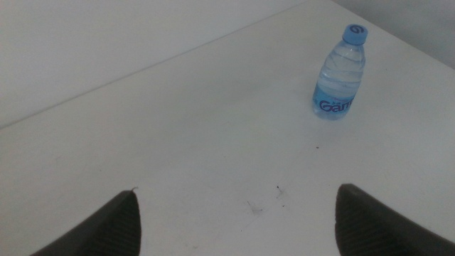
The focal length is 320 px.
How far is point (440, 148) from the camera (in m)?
0.522
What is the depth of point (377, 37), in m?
0.722
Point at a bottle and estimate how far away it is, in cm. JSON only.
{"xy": [342, 70], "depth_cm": 47.5}
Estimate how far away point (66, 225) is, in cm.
44.6
